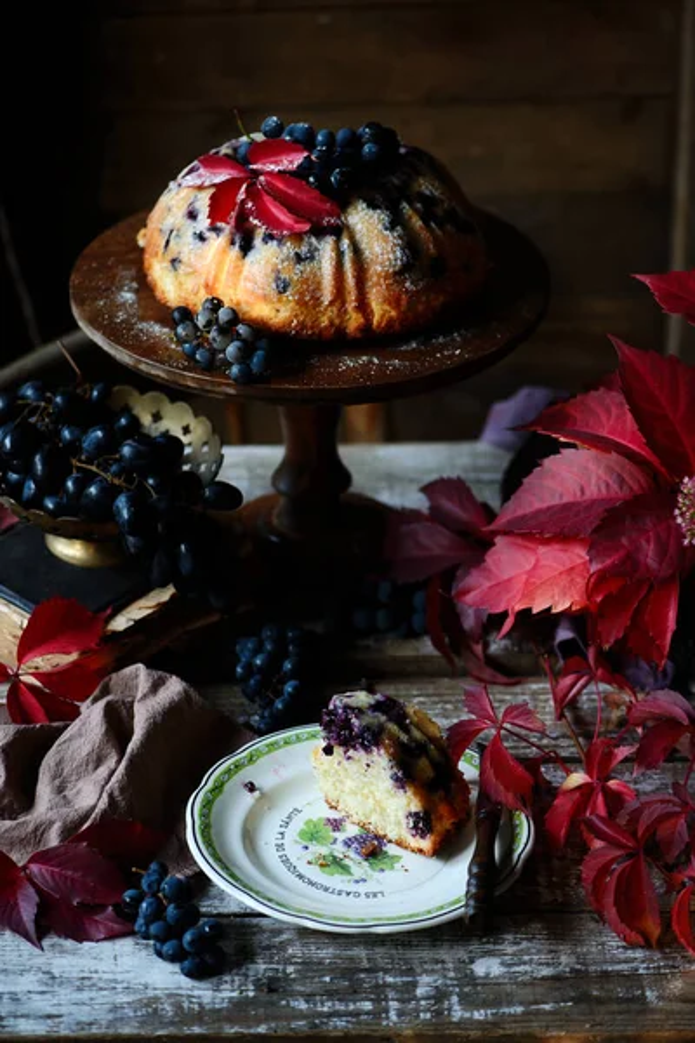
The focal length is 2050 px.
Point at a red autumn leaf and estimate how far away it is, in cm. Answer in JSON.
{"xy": [572, 492], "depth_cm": 120.2}
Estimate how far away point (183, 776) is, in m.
1.21
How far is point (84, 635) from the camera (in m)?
1.25
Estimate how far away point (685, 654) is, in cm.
126.6
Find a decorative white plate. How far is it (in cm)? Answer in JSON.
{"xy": [315, 850], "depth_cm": 115.3}
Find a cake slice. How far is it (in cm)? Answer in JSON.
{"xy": [390, 770], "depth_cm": 113.7}
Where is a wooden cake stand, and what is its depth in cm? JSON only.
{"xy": [313, 376], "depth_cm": 122.9}
